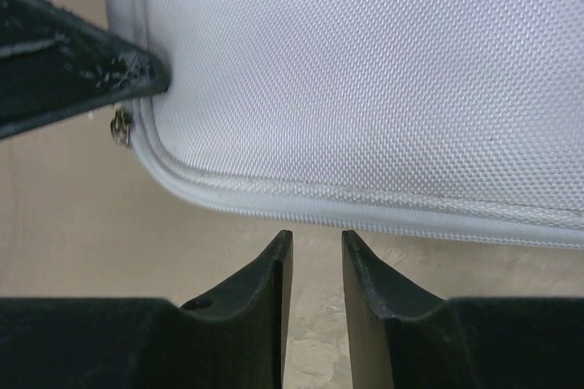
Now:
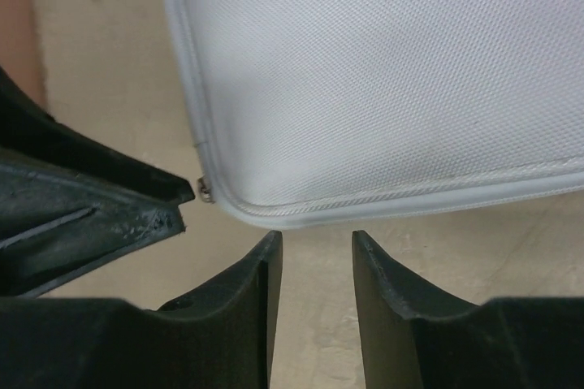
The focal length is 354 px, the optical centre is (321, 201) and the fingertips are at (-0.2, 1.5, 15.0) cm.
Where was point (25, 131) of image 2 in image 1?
out of view
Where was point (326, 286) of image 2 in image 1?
[306, 271]
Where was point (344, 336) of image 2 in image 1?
[322, 328]
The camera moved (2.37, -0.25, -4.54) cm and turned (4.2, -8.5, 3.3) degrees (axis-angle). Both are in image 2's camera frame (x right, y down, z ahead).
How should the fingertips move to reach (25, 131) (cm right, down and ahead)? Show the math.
In image 1: out of view, so can't triangulate
Depth by eye ≈ 17.0 cm
Right of the camera ≈ -14.4 cm
Down from the camera ≈ -3.4 cm
Offset = (right, down, depth) - fingertips = (-14.4, -3.4, 17.0) - (-0.2, 1.5, 15.0) = (-14.2, -4.9, 2.0) cm
Is that point where the fingertips would close? no
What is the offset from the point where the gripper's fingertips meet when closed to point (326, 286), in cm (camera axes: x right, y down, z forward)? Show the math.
In image 1: (306, 271)
Lens distortion: small
Without the rotation = (306, 271) rotated by (-4.2, 8.5, -3.3) degrees = (364, 298)
Parallax in x = 364 - 326 = 38 px
Pixels from centre = 364 - 321 = 43 px
Depth = (focal length * move right - pixels from centre * move ahead) / parallax = (354 * 2.37 - 43 * (-4.54)) / 38 = (838.98 - (-195.22)) / 38 = 1034.2 / 38 = 27.2 cm
Right of the camera = (x - centre x) * depth / focal length = (326 - 321) * 27.2 / 354 = 0.4 cm
Down from the camera = (y - centre y) * depth / focal length = (286 - 201) * 27.2 / 354 = 6.5 cm
Offset = (right, down, depth) - fingertips = (0.4, 6.5, 27.2) - (-0.2, 1.5, 15.0) = (0.6, 5.0, 12.2) cm
Is that point where the fingertips would close? no
